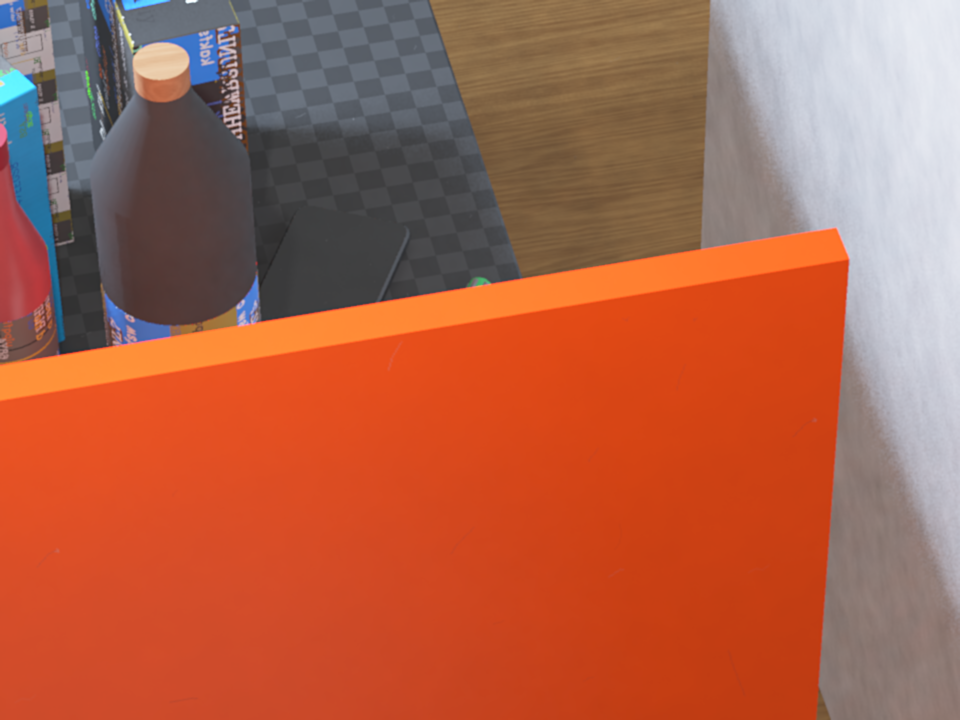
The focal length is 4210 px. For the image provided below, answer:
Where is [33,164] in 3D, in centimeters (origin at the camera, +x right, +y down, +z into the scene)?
(-25.8, -11.3, 243.4)

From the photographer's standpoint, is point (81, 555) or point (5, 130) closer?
point (81, 555)

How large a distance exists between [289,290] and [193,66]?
0.607 ft

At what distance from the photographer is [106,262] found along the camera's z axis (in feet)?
7.626

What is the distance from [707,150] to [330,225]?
3.005 ft

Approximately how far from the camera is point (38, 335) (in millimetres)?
2412

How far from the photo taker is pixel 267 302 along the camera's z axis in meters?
2.552

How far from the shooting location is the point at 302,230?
259.7cm

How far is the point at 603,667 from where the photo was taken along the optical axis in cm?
194.5

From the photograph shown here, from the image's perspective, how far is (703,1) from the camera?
13.067 ft

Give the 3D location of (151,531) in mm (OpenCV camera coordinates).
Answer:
(-142, 74, 1813)

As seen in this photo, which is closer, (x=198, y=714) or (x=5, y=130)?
(x=198, y=714)

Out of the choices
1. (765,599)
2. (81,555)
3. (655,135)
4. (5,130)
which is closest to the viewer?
(81,555)

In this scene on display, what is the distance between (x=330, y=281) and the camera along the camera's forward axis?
2.565 metres

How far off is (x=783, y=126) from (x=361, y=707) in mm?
1333

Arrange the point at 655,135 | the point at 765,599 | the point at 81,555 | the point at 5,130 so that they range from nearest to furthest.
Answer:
1. the point at 81,555
2. the point at 765,599
3. the point at 5,130
4. the point at 655,135

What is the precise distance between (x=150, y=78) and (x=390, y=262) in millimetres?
367

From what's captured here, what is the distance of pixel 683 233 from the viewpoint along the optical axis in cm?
376.0

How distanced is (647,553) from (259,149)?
32.48 inches

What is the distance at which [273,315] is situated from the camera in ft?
8.348

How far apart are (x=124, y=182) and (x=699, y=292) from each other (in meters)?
0.572

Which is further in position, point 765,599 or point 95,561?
point 765,599

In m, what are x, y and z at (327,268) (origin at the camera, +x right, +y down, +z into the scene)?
(-0.093, -0.056, 2.573)
